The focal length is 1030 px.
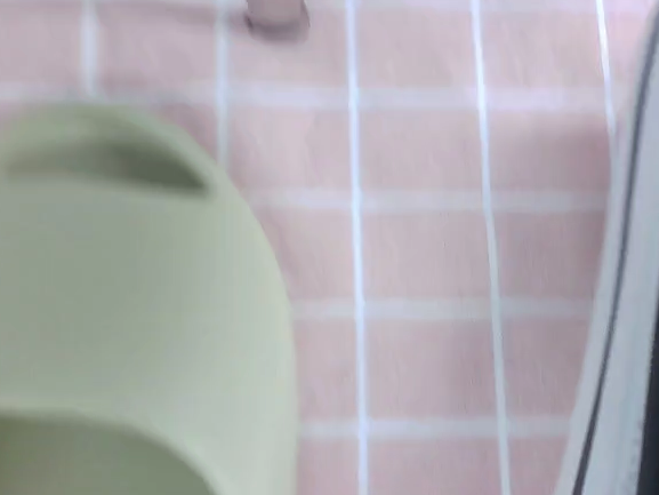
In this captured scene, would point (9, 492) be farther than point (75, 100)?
No

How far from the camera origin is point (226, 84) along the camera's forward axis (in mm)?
392

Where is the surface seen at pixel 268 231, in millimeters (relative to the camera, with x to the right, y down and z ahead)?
(-22, -6, 374)

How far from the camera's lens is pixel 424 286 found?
0.371 metres

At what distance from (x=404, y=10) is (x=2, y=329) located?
204 mm

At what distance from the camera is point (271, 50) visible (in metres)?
0.397

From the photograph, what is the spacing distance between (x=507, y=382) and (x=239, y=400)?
0.352 ft

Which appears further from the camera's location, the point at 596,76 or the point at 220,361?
the point at 596,76

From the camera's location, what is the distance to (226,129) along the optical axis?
0.386 m

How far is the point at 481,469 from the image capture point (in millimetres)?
350

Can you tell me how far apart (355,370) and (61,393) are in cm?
11.8

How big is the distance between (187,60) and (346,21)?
0.206 feet

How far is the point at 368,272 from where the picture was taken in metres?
0.371

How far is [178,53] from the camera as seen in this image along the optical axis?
15.57 inches

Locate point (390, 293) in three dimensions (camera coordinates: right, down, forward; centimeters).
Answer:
(2.2, 1.6, 36.9)

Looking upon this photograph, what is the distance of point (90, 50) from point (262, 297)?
0.429 ft

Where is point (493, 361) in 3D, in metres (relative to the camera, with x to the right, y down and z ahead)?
(0.058, 0.041, 0.362)

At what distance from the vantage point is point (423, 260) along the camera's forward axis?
0.374 meters

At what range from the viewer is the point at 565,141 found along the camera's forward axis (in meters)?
0.389

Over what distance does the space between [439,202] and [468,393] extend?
0.236 ft

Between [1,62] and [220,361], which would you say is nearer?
[220,361]
